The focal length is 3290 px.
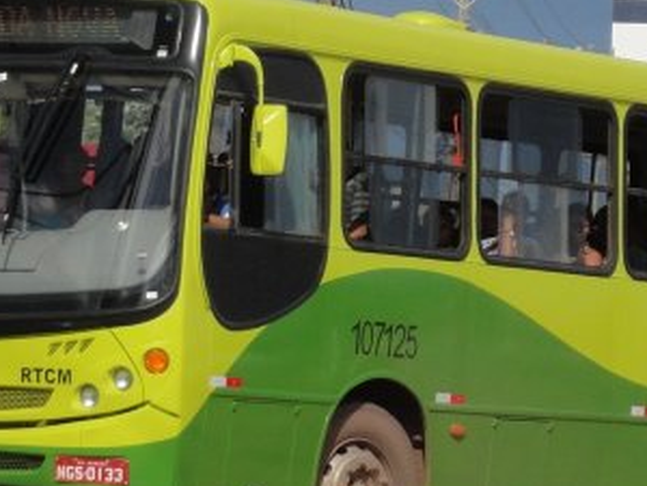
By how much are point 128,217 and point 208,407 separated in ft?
3.51

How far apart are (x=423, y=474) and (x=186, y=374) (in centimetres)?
217

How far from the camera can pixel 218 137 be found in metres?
17.0

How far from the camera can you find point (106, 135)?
17.0 m

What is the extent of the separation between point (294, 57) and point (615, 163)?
2935 millimetres

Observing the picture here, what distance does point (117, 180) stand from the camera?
16842 mm

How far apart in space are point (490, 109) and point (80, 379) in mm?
3334

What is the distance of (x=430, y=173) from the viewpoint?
18408 millimetres

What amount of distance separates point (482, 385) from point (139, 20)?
3172 mm

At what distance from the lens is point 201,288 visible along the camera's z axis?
16.9 metres

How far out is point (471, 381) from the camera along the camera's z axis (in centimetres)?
1875

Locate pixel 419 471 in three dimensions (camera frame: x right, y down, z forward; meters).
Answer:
(0.54, 1.28, 18.42)

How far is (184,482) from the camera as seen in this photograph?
16.8 meters

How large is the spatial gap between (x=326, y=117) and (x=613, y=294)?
2.89 metres

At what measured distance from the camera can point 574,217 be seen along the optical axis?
19.5m

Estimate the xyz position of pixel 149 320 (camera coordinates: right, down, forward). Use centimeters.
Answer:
(-88, 39, 1669)

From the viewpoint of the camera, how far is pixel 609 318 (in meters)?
19.8

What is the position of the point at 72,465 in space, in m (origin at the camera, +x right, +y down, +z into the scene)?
(-1.28, 1.13, 16.83)
